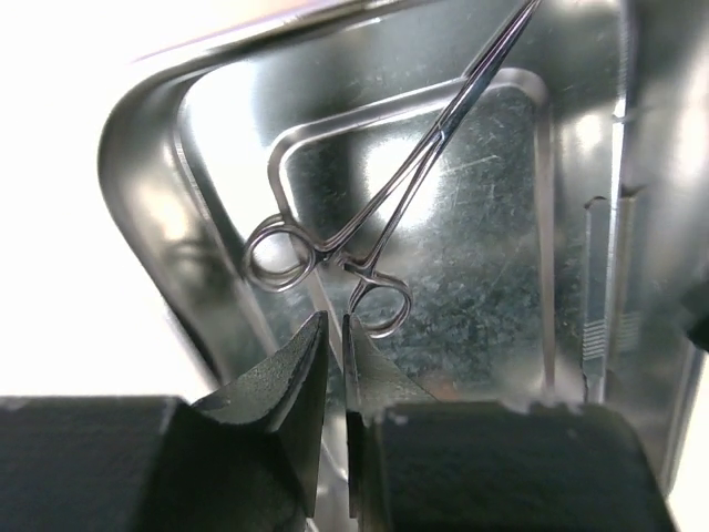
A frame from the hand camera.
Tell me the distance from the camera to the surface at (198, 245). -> 15.2 cm
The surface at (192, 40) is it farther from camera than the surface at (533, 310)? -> no
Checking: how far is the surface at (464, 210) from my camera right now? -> 16.0 cm
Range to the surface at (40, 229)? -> 15.0 cm
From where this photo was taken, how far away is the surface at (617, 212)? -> 16.5 cm
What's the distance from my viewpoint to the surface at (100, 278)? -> 16.2 cm
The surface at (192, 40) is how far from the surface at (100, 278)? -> 9.3 cm
